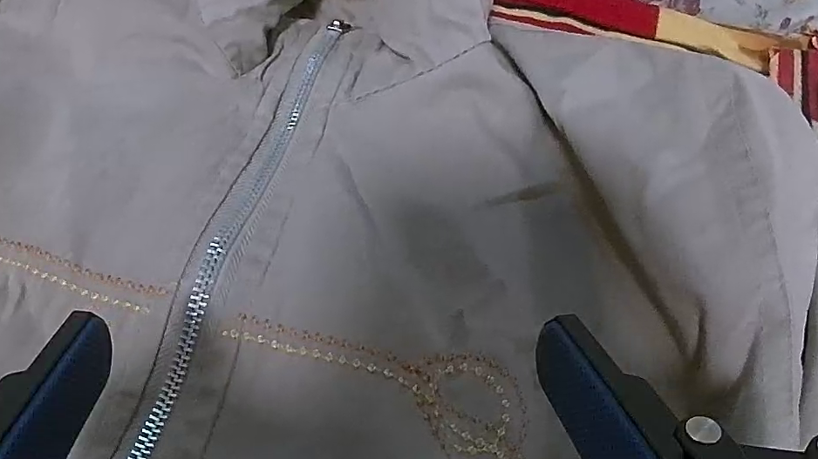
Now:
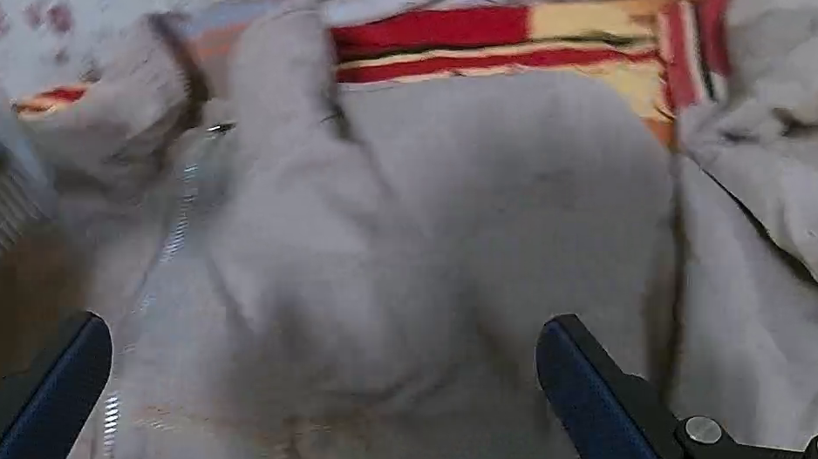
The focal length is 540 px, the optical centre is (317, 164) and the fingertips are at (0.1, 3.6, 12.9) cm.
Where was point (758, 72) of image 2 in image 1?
out of view
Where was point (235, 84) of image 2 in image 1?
out of view
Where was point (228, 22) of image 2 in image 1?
out of view
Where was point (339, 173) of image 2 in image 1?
[500, 99]
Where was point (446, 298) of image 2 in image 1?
[593, 249]
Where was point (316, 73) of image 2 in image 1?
out of view
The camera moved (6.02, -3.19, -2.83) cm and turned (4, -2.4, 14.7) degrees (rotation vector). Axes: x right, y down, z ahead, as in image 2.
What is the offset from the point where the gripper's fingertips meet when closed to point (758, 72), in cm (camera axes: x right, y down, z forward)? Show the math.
Same point in image 1: out of view, so can't triangulate
Depth ≈ 17.0 cm
Right of the camera ≈ 18.7 cm
Down from the camera ≈ -3.9 cm
Offset = (right, down, depth) - fingertips = (18.7, -3.9, 17.0) - (0.1, 3.6, 12.9) = (18.6, -7.5, 4.1) cm
Between the fingers? no
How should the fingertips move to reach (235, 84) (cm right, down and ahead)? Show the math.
Same point in image 1: out of view, so can't triangulate
Depth ≈ 25.3 cm
Right of the camera = (x - centre x) · depth / focal length = (235 - 317) · 25.3 / 540 = -3.8 cm
Down from the camera = (y - centre y) · depth / focal length = (84 - 164) · 25.3 / 540 = -3.7 cm
Offset = (right, down, depth) - fingertips = (-3.8, -3.7, 25.3) - (0.1, 3.6, 12.9) = (-3.9, -7.3, 12.4) cm
Between the fingers? no
